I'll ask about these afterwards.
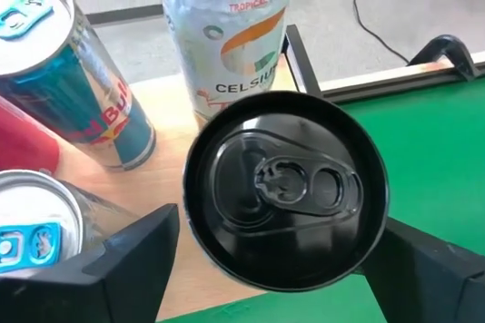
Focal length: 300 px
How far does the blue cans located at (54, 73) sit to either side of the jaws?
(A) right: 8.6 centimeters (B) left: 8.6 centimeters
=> B
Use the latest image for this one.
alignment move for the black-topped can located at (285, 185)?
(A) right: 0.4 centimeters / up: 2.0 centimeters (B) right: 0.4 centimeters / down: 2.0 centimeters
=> A
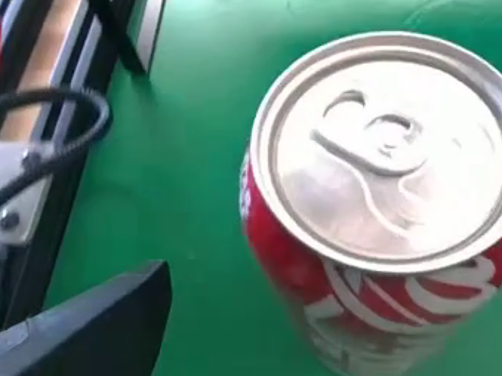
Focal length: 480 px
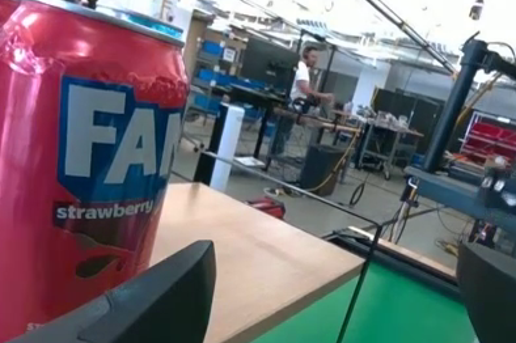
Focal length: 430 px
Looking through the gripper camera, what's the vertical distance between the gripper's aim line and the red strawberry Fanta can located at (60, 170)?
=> Up: 1.5 centimeters
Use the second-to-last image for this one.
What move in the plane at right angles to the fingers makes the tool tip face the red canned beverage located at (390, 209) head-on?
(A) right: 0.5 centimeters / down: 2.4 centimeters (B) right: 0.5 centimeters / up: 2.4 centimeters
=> B
